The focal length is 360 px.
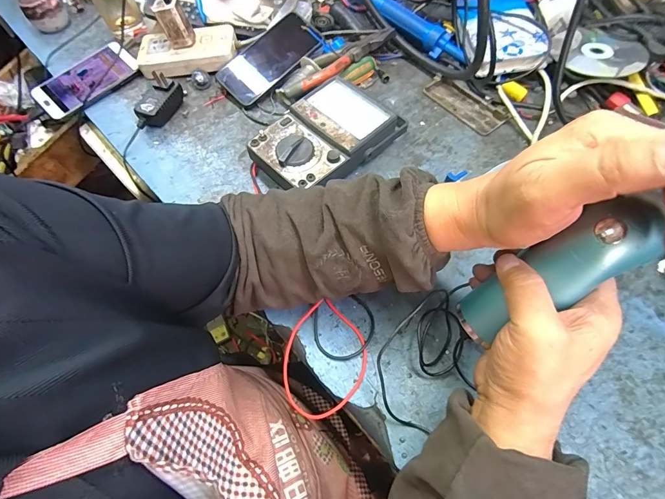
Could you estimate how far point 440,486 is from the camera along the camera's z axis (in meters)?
0.25

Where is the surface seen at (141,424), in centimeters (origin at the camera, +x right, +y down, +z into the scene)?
(-10.9, 10.0, 20.7)

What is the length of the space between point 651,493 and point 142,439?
1.314 ft

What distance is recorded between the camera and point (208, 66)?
562mm

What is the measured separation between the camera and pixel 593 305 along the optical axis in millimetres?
252

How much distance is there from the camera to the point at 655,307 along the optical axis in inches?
14.99

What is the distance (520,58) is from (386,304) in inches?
15.07

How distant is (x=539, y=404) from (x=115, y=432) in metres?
0.26

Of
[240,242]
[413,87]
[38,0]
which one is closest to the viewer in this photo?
[240,242]

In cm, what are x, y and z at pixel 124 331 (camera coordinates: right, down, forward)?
(-12.3, 4.8, 21.3)

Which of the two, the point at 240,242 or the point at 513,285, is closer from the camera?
the point at 513,285

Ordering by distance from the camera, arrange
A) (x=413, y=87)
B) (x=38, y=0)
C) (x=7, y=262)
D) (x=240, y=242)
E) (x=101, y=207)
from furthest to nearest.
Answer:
1. (x=38, y=0)
2. (x=413, y=87)
3. (x=240, y=242)
4. (x=101, y=207)
5. (x=7, y=262)

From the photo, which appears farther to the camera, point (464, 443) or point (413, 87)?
point (413, 87)

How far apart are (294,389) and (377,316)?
0.599ft

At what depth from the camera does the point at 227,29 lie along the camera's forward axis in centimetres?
57.3

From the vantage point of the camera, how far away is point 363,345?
1.219ft

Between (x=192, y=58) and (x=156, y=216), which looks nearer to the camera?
(x=156, y=216)

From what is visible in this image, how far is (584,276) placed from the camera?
247 millimetres

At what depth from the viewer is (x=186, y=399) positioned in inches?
9.80

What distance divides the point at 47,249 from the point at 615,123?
306mm

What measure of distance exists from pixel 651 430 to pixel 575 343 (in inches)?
7.33

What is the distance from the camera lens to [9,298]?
16.9 centimetres

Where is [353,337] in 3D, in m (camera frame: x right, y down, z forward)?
(0.022, 0.091, 0.376)
